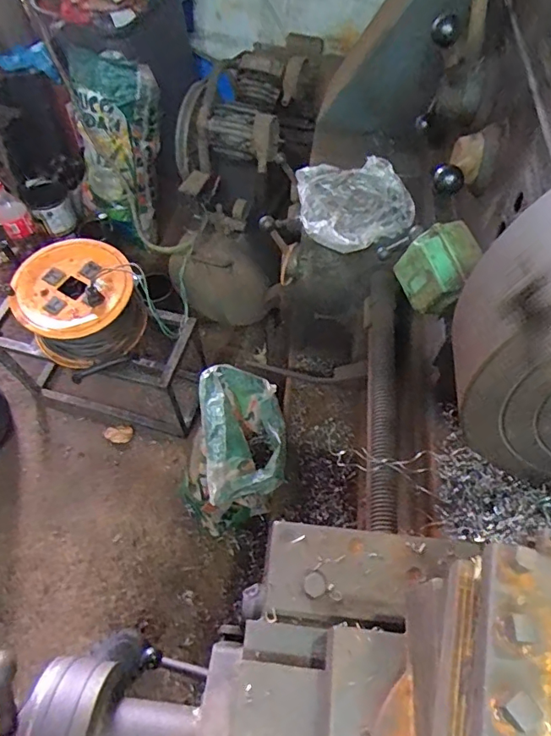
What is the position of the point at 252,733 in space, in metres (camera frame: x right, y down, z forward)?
(-0.020, 0.312, 0.421)

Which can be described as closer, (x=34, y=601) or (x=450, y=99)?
(x=450, y=99)

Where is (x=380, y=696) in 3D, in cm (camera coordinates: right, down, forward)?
(8.7, 27.2, 40.9)

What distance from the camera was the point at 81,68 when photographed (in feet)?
4.58

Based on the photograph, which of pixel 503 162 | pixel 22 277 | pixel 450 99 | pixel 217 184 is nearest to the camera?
pixel 503 162

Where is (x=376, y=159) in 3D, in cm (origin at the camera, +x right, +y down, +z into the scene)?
(19.8, -40.8, 96.6)

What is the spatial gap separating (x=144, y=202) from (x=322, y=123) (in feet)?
2.86

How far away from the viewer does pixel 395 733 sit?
385 mm

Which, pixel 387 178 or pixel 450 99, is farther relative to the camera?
pixel 387 178

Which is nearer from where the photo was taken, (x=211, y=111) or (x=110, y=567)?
(x=211, y=111)

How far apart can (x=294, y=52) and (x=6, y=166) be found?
105.7 cm

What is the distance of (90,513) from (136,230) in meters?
0.91

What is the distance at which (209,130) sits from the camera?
1.16m

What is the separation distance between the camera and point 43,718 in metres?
0.42

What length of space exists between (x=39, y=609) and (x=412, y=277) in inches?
49.56

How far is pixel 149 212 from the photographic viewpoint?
1.71m

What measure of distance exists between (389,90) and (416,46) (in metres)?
0.08

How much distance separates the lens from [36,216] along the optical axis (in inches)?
64.88

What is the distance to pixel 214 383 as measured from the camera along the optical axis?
3.232 feet

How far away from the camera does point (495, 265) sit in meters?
0.41

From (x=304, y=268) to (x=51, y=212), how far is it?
1121 millimetres

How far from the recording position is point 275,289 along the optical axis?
1296 millimetres

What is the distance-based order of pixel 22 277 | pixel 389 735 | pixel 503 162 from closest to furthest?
pixel 389 735, pixel 503 162, pixel 22 277
